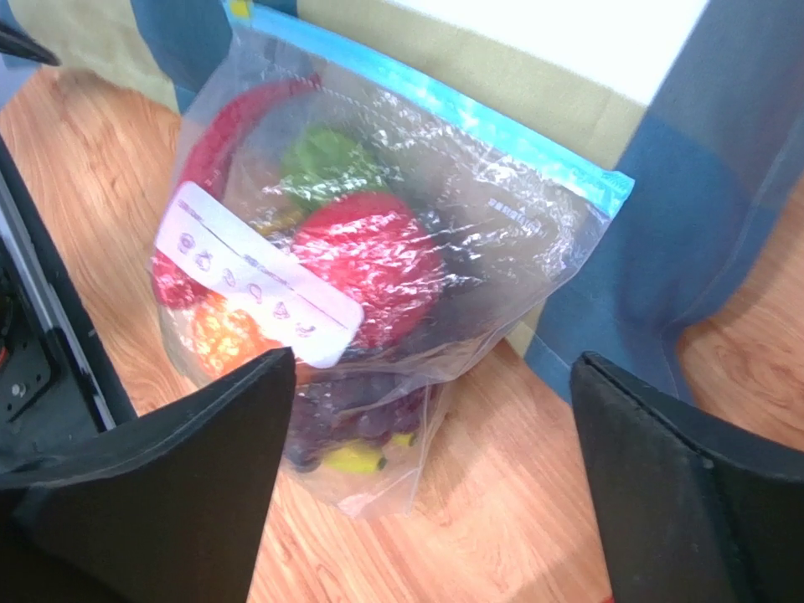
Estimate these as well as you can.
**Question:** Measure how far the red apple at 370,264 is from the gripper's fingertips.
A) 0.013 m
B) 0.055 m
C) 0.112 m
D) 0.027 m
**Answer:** C

